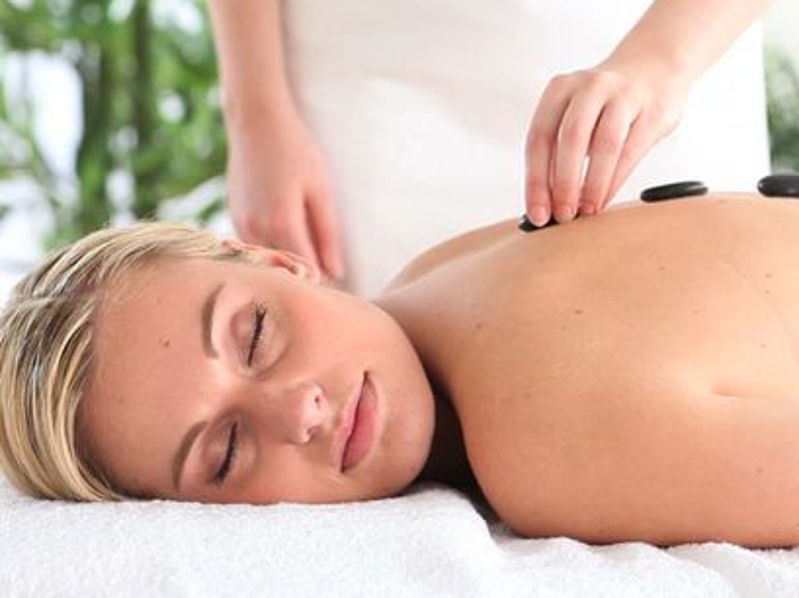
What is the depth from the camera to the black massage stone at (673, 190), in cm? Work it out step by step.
Edge pixels: (639, 196), (707, 187)
Real size across the line of sight ~ 3.8 cm
Size in the image = sqrt((707 - 639)**2 + (196 - 187)**2) = 69 px
Focal length ~ 2840 px
Depth = focal length * real size / size in the image = 2840 * 3.8 / 69 = 156.4 cm
